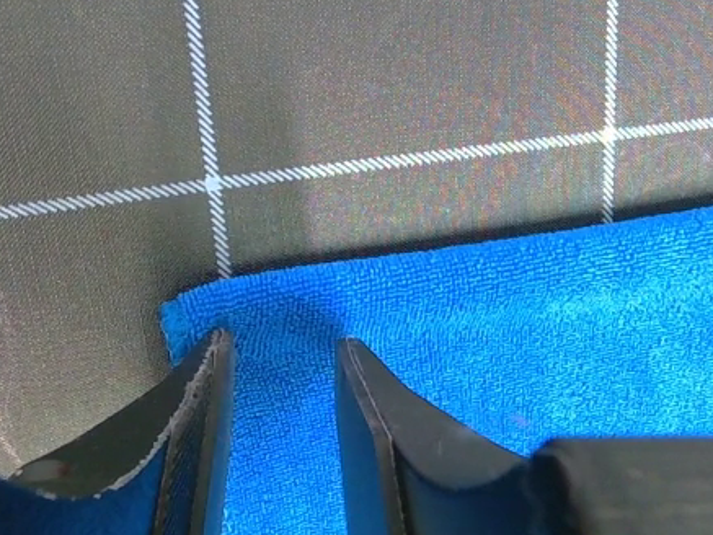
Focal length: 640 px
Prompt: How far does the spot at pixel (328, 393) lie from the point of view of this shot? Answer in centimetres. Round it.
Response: roughly 16 centimetres

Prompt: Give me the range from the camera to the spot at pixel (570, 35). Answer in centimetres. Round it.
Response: roughly 16 centimetres

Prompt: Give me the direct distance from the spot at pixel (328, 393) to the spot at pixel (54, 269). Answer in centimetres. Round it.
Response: roughly 7 centimetres

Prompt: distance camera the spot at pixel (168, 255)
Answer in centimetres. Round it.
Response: roughly 14 centimetres

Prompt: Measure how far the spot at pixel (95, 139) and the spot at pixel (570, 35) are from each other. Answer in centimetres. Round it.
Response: roughly 12 centimetres

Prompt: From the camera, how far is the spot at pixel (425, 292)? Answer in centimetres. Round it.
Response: roughly 16 centimetres

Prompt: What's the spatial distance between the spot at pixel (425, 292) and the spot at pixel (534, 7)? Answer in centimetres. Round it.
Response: roughly 7 centimetres

